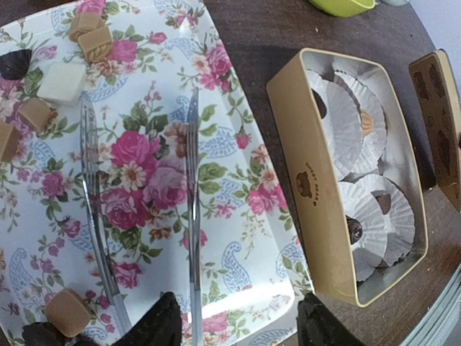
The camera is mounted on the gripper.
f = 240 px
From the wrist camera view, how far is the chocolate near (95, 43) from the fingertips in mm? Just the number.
176
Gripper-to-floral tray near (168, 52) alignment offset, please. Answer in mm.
55 to the left, then 108 up
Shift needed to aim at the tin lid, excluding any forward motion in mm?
226 to the right, then 118 up
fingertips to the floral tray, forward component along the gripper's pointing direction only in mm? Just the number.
126
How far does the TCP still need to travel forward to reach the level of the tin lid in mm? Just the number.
176
